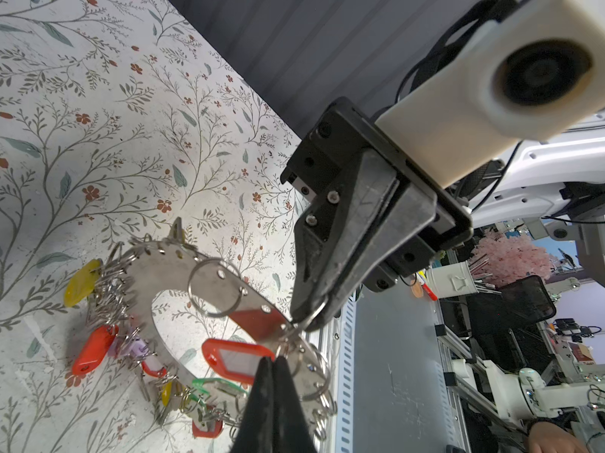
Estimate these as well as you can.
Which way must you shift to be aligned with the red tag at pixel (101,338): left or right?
Left
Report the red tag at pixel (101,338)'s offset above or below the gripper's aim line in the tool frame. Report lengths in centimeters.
Down: 8.1 centimeters
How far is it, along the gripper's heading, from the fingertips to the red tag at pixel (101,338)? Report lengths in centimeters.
About 8.6 centimeters
